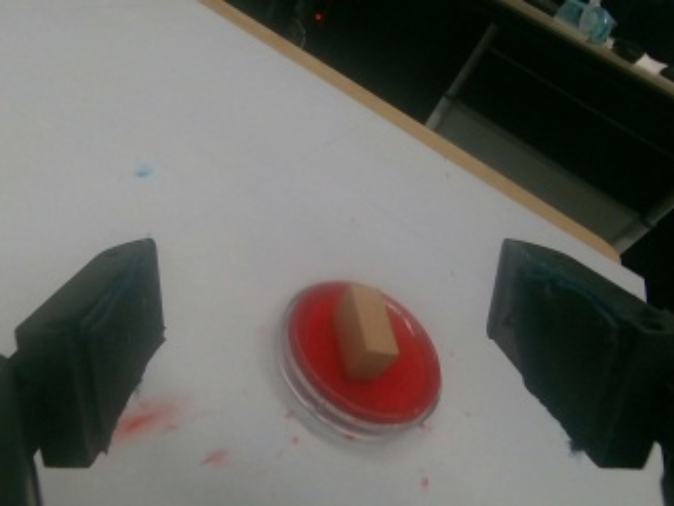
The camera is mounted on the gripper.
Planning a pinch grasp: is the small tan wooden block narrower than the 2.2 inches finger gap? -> yes
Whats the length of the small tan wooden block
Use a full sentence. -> The object referred to as the small tan wooden block is roughly 1.6 inches long.
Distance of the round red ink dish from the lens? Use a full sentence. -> In camera coordinates, the round red ink dish has a depth of 7.3 inches.
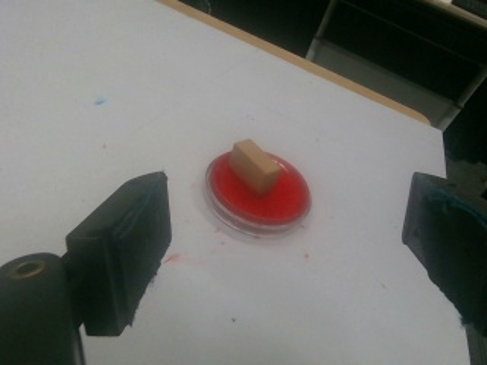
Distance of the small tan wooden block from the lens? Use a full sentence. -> In camera coordinates, the small tan wooden block has a depth of 8.7 inches.
